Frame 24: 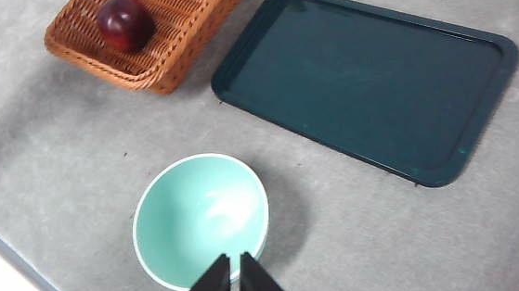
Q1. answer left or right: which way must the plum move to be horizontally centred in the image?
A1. right

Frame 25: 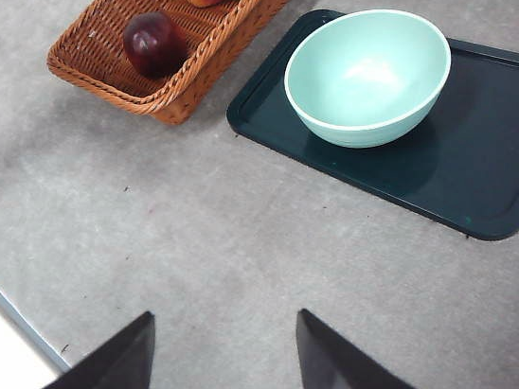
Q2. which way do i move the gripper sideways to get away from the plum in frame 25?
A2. right

